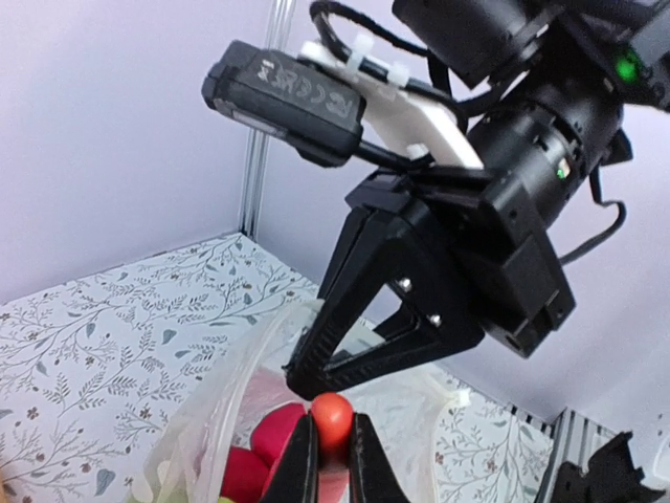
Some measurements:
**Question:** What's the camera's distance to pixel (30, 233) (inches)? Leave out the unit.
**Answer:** 16.2

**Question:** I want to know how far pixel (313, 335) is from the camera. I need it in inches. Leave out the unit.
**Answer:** 5.2

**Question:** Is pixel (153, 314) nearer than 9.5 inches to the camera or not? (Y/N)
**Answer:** N.

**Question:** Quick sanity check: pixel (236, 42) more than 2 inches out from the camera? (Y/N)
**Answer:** Y.

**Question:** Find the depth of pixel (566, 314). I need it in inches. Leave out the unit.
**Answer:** 4.2

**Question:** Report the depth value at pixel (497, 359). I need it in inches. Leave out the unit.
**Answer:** 20.1

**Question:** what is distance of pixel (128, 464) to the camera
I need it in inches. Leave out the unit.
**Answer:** 10.8

